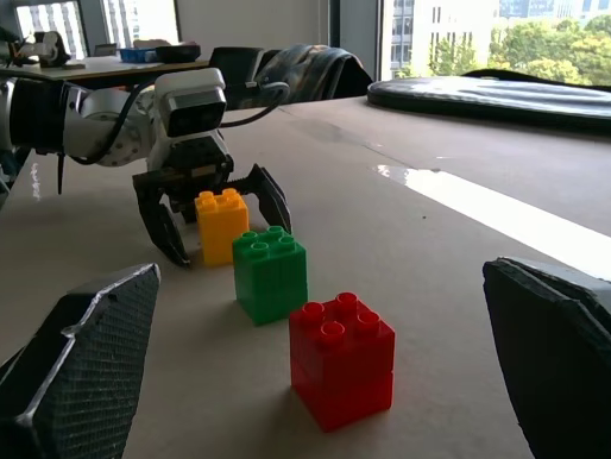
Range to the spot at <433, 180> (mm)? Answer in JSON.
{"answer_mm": 446}
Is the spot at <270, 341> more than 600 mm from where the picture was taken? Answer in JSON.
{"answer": false}
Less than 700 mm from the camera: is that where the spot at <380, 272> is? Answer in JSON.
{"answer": true}
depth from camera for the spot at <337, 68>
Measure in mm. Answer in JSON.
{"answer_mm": 1118}
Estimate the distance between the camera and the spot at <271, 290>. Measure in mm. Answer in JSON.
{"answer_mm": 242}
